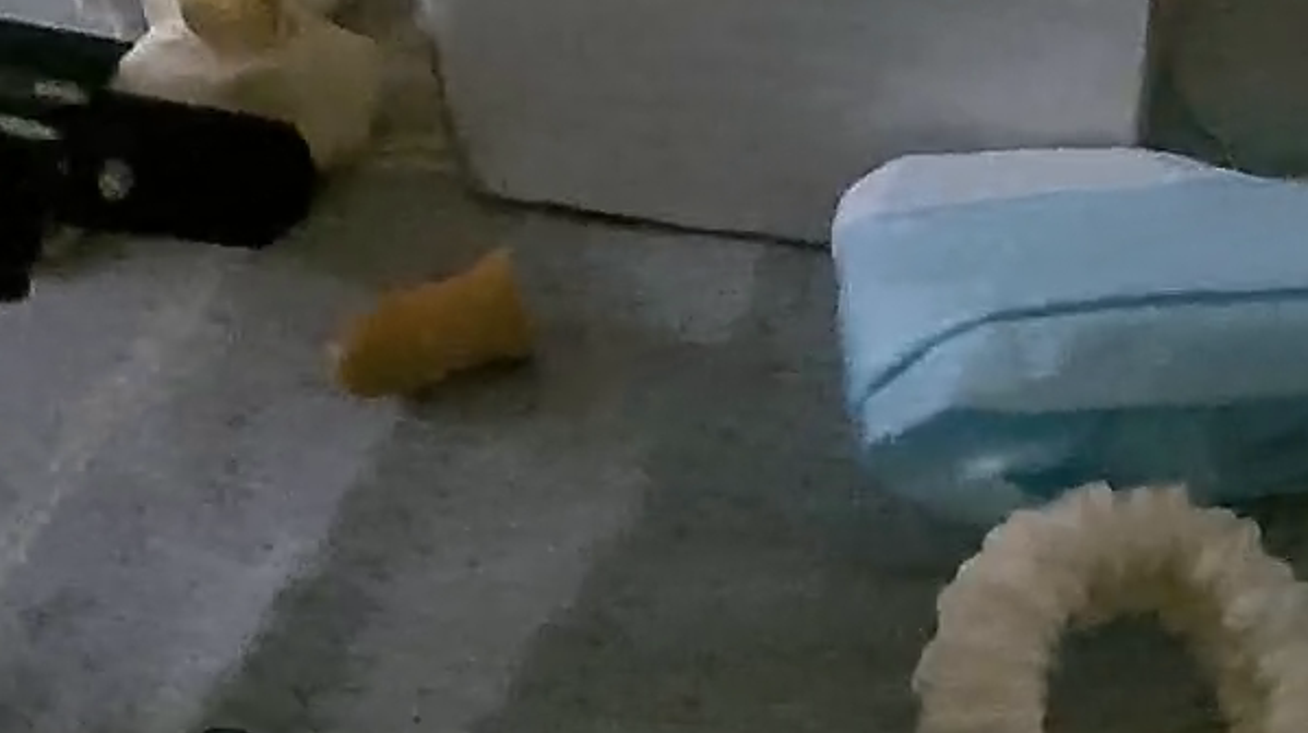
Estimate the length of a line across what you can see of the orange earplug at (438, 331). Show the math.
Physical size ≈ 2.6 cm
Opposite edges: (334, 368), (526, 301)
Size in the image = sqrt((526 - 334)^2 + (368 - 301)^2) = 203 px
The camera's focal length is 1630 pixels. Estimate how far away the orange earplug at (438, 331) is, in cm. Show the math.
Distance from the camera = focal length * physical size / size in the image = 1630 * 2.6 / 203 = 20.9 cm
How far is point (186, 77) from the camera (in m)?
0.217
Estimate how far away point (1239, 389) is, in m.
0.154
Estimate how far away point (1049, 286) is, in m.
0.162
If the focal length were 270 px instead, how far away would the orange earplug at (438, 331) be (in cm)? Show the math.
Distance from the camera = focal length * physical size / size in the image = 270 * 2.6 / 203 = 3.5 cm
